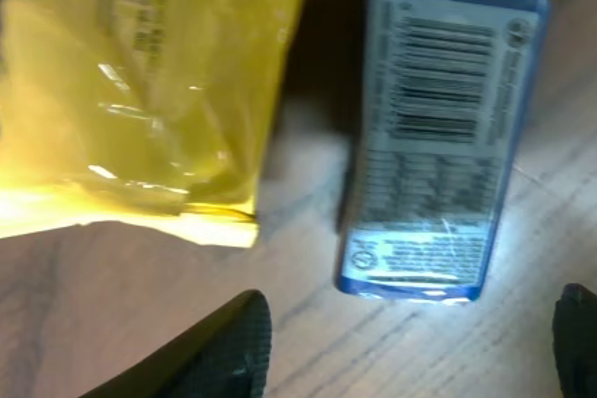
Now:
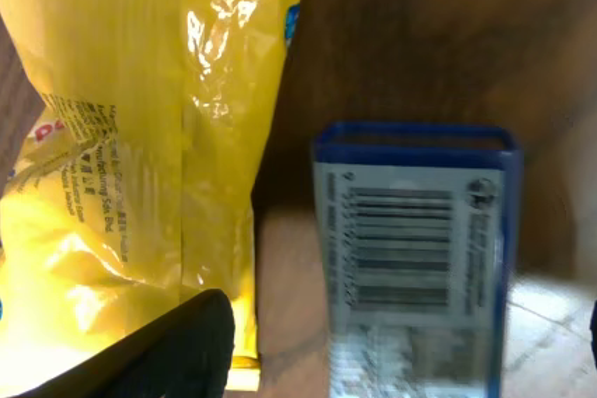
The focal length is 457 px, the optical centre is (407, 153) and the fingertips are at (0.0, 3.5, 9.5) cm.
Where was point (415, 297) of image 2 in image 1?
[448, 127]
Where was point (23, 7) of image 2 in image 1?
out of view
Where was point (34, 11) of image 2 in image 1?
out of view
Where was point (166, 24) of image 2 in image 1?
out of view
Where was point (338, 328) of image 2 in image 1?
[375, 156]
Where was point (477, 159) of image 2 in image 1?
[519, 1]
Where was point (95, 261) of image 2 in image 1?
[115, 83]
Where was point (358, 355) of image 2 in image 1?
[388, 182]
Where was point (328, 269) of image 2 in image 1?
[373, 99]
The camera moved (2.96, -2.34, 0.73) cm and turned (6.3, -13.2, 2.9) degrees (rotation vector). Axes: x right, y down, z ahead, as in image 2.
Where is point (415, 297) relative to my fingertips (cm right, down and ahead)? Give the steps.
In image 1: (448, 127)
Lens distortion: small
With the camera's turn undone = (448, 127) rotated by (-6.3, 13.2, -2.9) degrees = (558, 173)
Parallax in x = 558 - 415 = 143 px
Pixels from centre = 558 - 407 = 151 px
Depth = (focal length * move right - pixels from centre * move ahead) / parallax = (457 * 2.96 - 151 * 0.73) / 143 = (1352.72 - 110.23) / 143 = 1242.49 / 143 = 8.7 cm
Right of the camera = (x - centre x) * depth / focal length = (415 - 407) * 8.7 / 457 = 0.2 cm
Down from the camera = (y - centre y) * depth / focal length = (297 - 153) * 8.7 / 457 = 2.7 cm
From the fingertips = (right, down, depth) - fingertips = (0.2, 2.7, 8.7) - (0.0, 3.5, 9.5) = (0.2, -0.8, -0.8) cm
Between the fingers? maybe
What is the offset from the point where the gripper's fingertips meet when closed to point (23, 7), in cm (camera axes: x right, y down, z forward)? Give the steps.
In image 1: out of view, so can't triangulate
Estimated depth ≈ 8.6 cm
Right of the camera ≈ -7.4 cm
Down from the camera ≈ -2.8 cm
From the fingertips = (right, down, depth) - fingertips = (-7.4, -2.8, 8.6) - (0.0, 3.5, 9.5) = (-7.4, -6.3, -0.9) cm
Between the fingers? no
